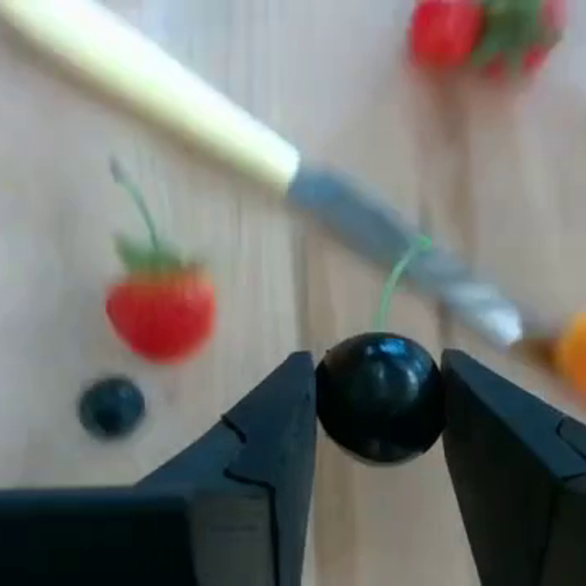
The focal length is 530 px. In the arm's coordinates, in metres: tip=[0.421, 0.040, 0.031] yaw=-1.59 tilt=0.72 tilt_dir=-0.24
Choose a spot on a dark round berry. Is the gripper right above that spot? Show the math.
Dark round berry: at (378, 394)
Where the gripper would land: (386, 379)
Gap right in the picture ≈ -0.006 m
Gap up in the picture ≈ -0.005 m
Picture right, in the arm's axes = (cos(yaw), sin(yaw)) = (cos(-1.59), sin(-1.59)) = (-0.019, -1.000)
Picture up, in the arm's axes = (-sin(yaw), cos(yaw)) = (1.000, -0.019)
Move = gap right · picture right + gap up · picture up = -0.006 · (-0.019, -1.000) + (-0.005) · (1.000, -0.019) = (-0.005, 0.006) m
Goal = tip + move = (0.421, 0.040) + (-0.005, 0.006) = (0.416, 0.046) m
Length of the move = √((-0.005)² + 0.006²) = 0.008 m
Lined up (within 0.02 m)? 0.008 < 0.02, so yes
